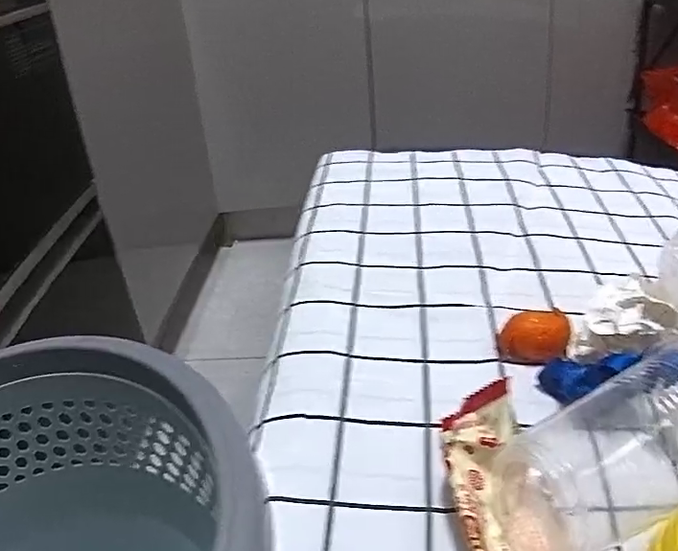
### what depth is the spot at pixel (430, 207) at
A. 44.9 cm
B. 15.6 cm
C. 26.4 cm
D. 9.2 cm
A.

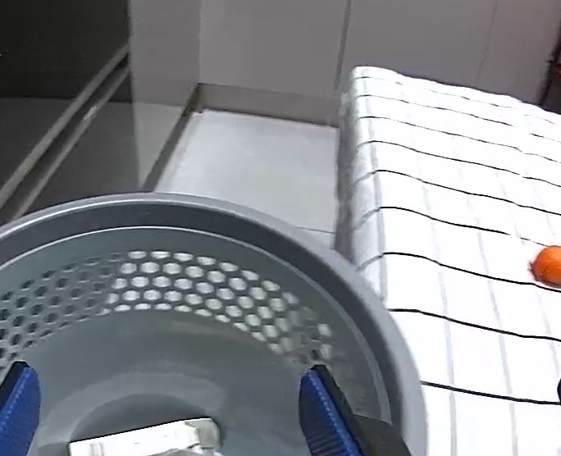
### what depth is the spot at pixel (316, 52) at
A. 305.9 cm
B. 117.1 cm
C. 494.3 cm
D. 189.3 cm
B.

